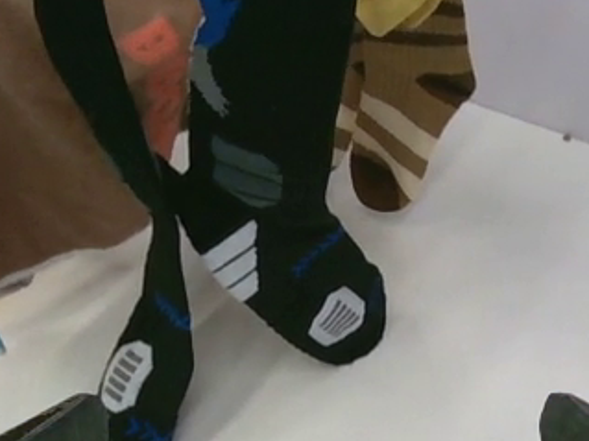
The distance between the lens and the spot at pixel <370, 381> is 53.3 cm.
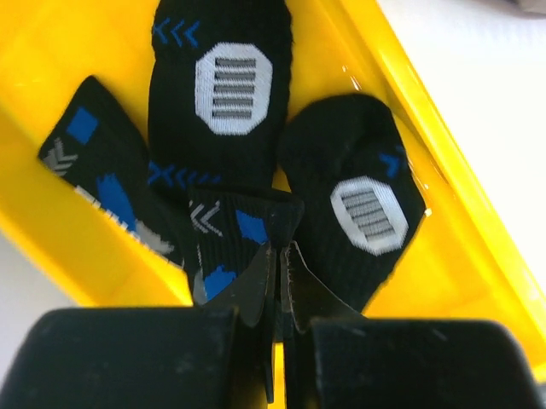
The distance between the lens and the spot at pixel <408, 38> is 19.4 cm.
